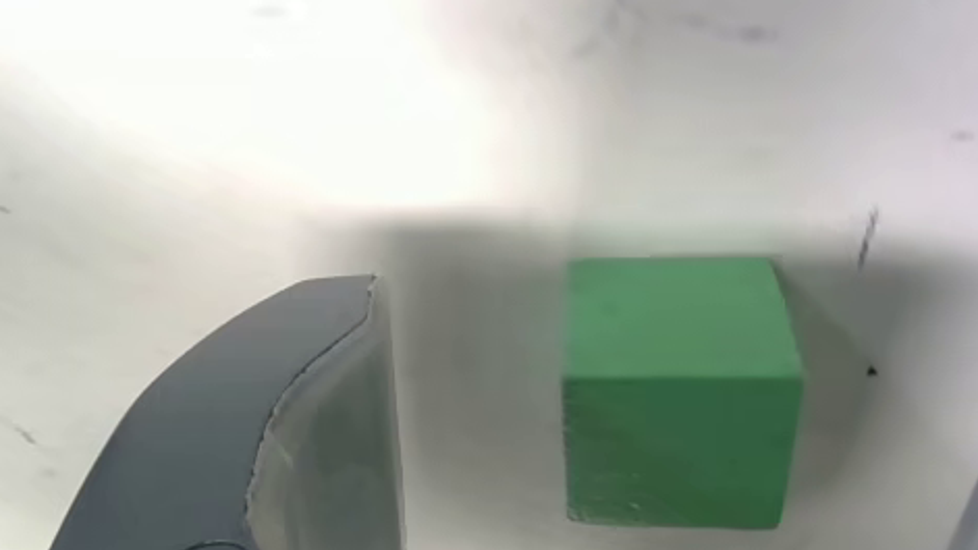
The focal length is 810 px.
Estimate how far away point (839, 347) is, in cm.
17.2
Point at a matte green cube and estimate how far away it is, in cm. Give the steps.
Pixel: (682, 355)
Opposite edges: (563, 393), (800, 393)
Span in pixels = 800 - 563 = 237 px
Physical span ≈ 3.6 cm
Distance from the camera = focal length × physical span / span in pixels = 810 × 3.6 / 237 = 12.3 cm
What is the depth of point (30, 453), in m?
0.253
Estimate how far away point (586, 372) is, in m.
0.133
